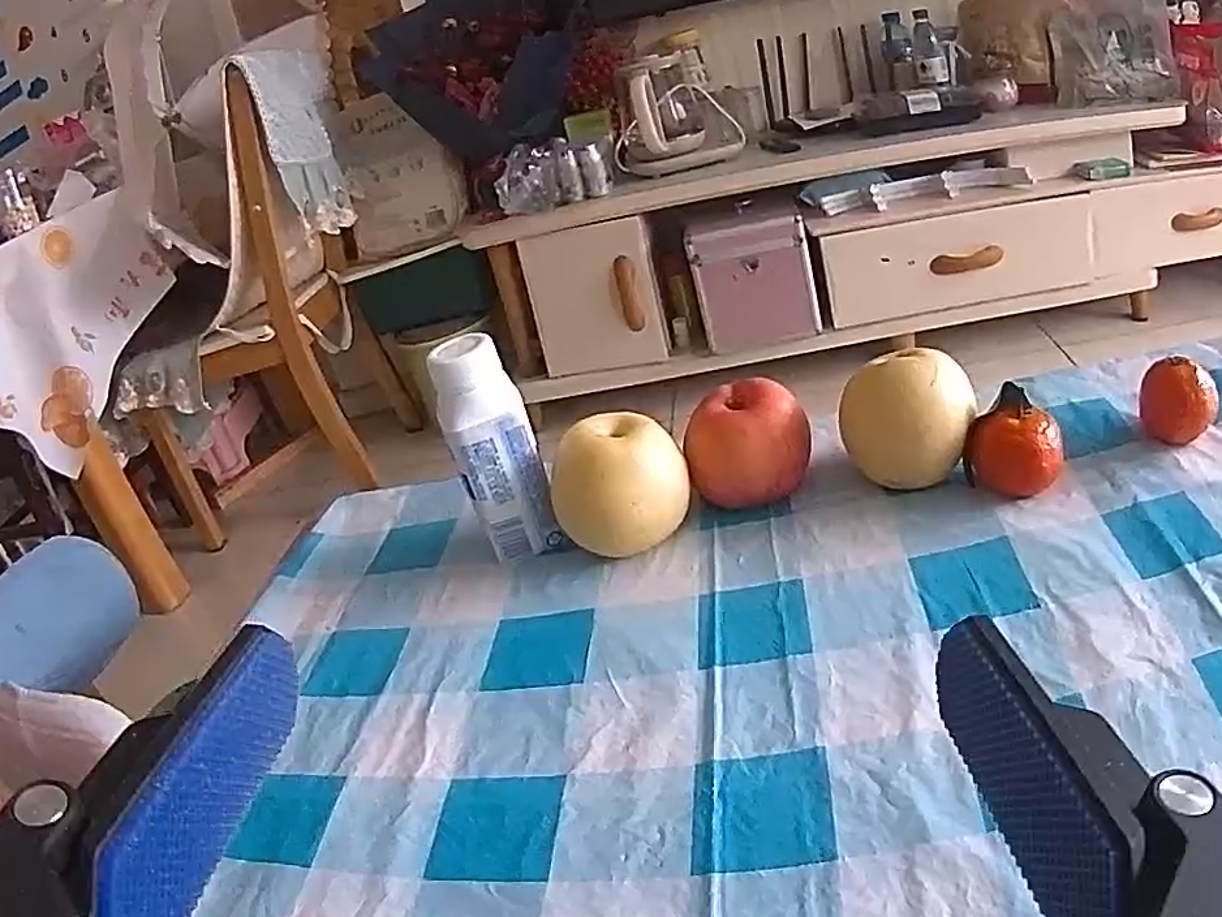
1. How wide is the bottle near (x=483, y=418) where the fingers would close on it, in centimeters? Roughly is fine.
5 cm
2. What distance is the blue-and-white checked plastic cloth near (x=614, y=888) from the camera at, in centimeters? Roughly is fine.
26 cm
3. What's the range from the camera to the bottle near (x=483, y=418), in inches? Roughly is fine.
17 in
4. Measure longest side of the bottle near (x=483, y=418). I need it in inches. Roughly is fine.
5 in
